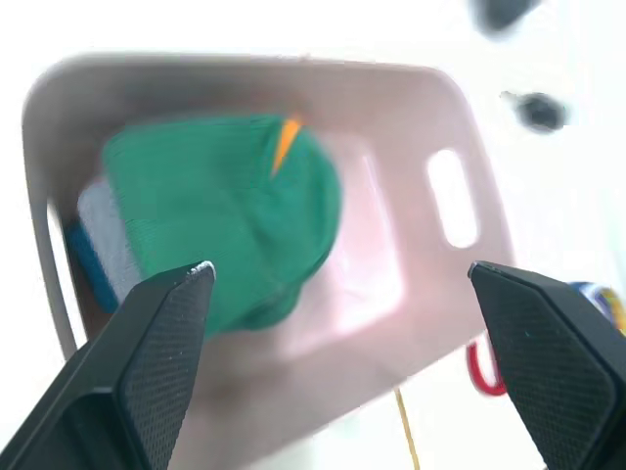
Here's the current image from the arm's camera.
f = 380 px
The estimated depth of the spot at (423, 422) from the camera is 30.7 cm.
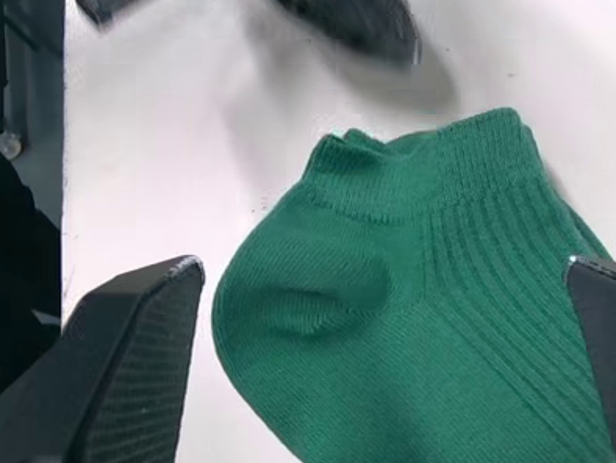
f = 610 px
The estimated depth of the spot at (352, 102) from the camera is 22.9 cm.
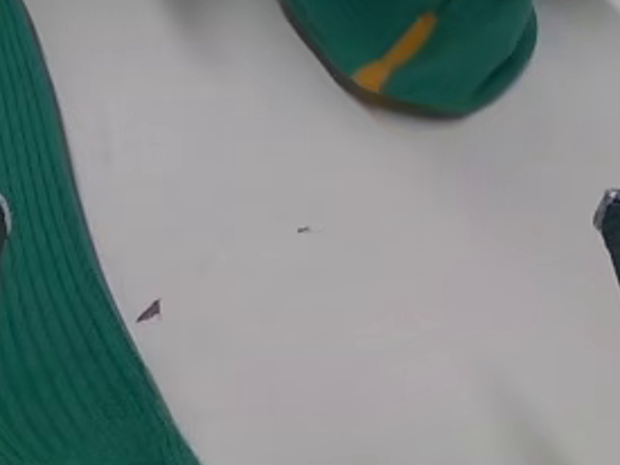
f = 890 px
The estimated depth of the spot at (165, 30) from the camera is 24.9 cm.
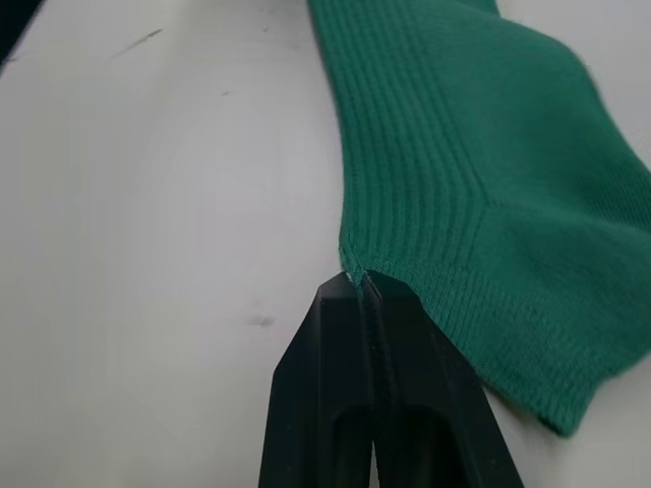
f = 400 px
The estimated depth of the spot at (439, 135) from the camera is 11.1 cm.
